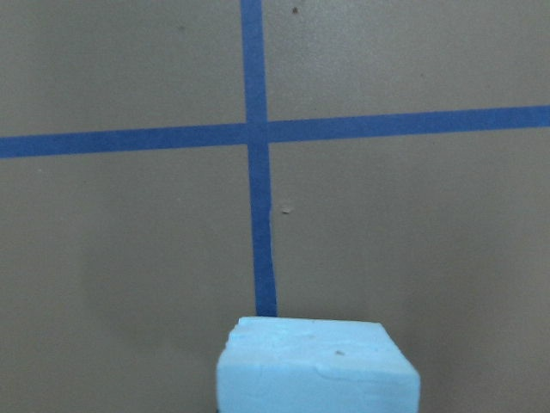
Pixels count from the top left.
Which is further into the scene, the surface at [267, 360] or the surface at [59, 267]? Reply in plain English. Given the surface at [267, 360] and the surface at [59, 267], the farther one from the lens is the surface at [59, 267].
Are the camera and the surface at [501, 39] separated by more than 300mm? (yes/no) no
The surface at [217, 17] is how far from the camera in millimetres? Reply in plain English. Looking through the camera, the surface at [217, 17] is about 190mm away.
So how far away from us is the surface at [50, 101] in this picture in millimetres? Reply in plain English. In this image, the depth of the surface at [50, 101] is roughly 191mm.
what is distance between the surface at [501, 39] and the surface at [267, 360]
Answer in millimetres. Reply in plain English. The surface at [267, 360] lies at a distance from the surface at [501, 39] of about 179mm.
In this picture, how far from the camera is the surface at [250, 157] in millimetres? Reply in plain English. The surface at [250, 157] has a depth from the camera of 188mm.
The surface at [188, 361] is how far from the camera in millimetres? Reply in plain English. The distance between the lens and the surface at [188, 361] is 186mm.
